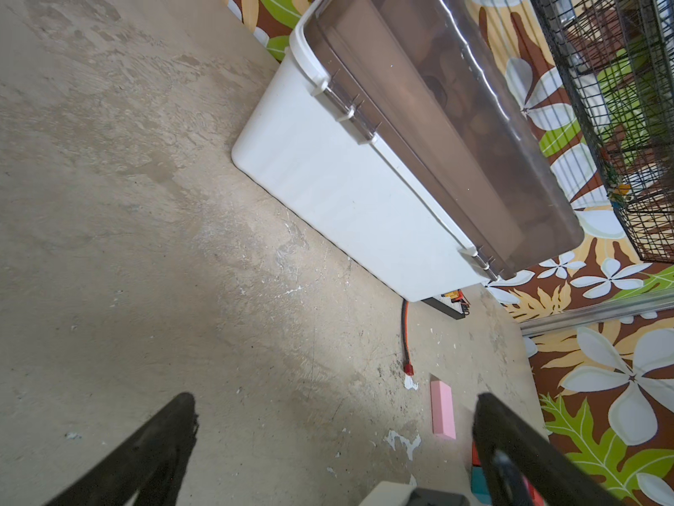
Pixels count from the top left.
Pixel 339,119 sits 21.8 centimeters from the camera.
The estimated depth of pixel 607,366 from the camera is 70.8 centimeters.
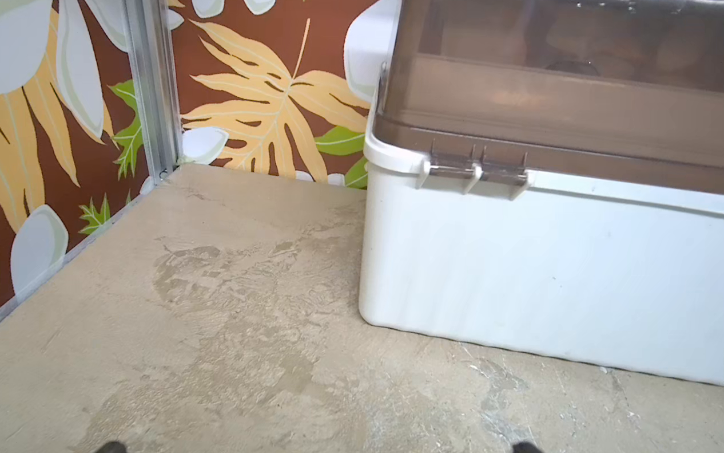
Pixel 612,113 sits 20.7 centimeters from the camera.
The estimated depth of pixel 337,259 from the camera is 36.0 centimeters.
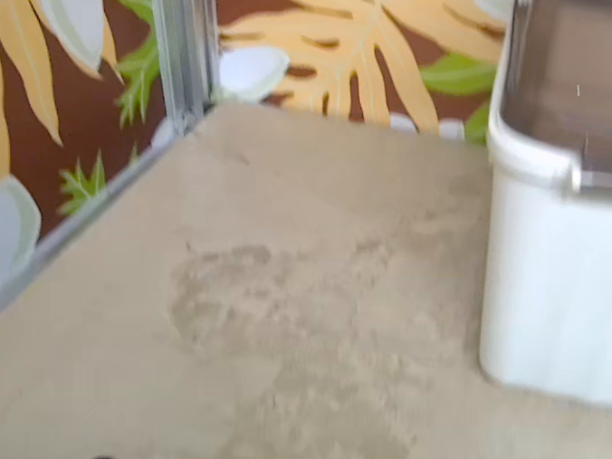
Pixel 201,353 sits 33.3 centimeters from the camera.
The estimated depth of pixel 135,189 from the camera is 44.4 centimeters.
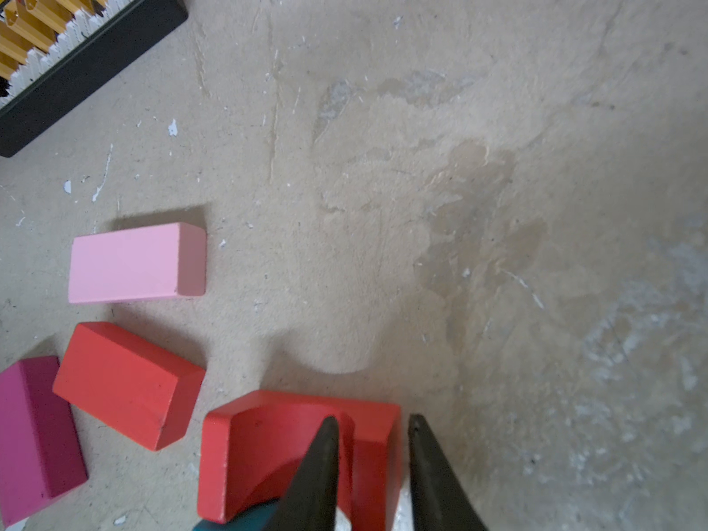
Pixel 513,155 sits 11.0 centimeters from the camera.
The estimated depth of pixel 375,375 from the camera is 11.5 centimeters.
